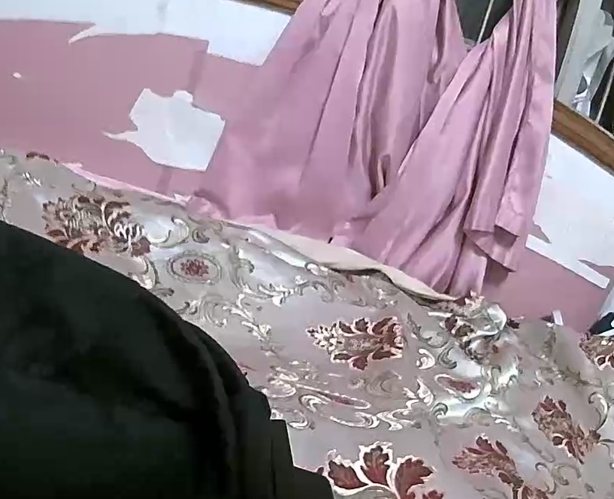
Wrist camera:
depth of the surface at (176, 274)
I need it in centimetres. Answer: I'd estimate 61.1 centimetres.
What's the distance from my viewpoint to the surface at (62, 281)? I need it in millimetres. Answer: Around 163 millimetres.
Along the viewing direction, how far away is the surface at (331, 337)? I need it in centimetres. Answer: It's 63.6 centimetres away.
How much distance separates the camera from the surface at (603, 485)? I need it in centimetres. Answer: 56.4 centimetres, roughly.
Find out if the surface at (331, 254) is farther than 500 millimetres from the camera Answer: Yes.
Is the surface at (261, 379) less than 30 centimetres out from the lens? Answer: No.
